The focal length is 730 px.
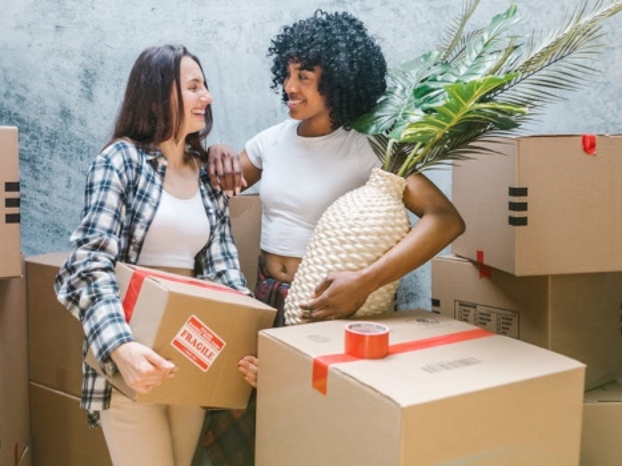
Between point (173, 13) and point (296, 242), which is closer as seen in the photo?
point (296, 242)

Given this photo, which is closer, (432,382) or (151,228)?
(432,382)

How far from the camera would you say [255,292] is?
2.09 m

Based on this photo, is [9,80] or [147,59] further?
[9,80]

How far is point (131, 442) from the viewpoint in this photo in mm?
1640

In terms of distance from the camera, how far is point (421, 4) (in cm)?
249

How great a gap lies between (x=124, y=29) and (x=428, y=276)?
137cm

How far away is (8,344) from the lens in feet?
6.67

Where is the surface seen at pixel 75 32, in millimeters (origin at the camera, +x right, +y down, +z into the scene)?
(-825, -701, 2503)

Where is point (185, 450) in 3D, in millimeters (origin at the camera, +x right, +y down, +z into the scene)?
(-303, 526, 1744)

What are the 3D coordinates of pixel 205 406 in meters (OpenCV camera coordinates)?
(-0.23, 0.38, 1.58)

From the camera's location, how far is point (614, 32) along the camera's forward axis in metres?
2.47

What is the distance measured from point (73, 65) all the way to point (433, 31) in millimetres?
1249

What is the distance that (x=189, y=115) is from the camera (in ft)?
6.04

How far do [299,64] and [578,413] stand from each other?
117 centimetres

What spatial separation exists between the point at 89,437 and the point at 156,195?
94cm

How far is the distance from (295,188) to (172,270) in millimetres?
436

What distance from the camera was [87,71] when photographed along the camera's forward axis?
2.51m

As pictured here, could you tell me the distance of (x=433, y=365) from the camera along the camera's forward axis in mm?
1268

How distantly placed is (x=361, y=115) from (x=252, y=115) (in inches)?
24.9

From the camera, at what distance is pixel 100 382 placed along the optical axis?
1646 millimetres

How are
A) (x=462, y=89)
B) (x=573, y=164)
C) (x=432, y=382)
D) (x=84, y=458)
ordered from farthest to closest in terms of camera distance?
(x=84, y=458) > (x=573, y=164) > (x=462, y=89) > (x=432, y=382)

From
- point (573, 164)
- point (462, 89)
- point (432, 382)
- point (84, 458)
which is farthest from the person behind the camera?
point (84, 458)
